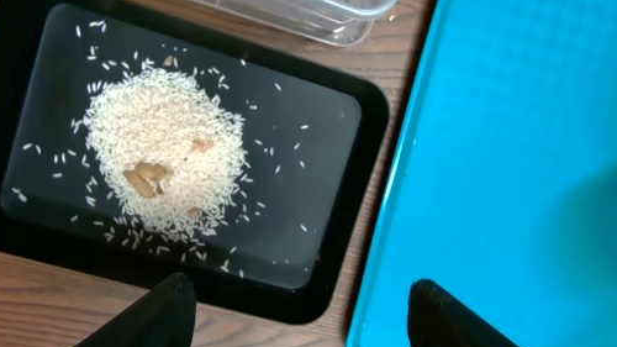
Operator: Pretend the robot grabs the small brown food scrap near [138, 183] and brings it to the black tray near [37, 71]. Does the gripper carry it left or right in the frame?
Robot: Left.
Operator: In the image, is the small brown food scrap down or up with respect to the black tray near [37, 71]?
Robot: Down.
